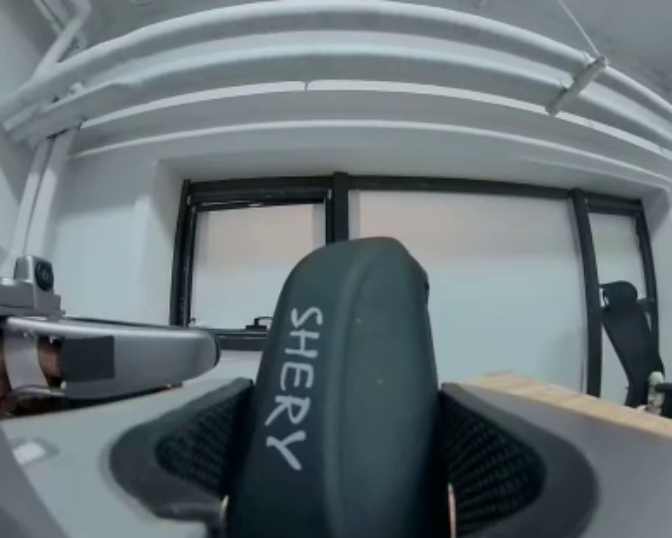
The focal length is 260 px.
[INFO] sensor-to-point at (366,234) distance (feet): 4.7
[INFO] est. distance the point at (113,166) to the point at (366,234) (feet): 4.8
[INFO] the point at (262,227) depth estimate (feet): 4.7
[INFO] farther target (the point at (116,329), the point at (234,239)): point at (234,239)
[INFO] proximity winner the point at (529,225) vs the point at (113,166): point at (113,166)
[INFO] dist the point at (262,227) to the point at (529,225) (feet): 5.5
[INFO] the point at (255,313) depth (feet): 4.5
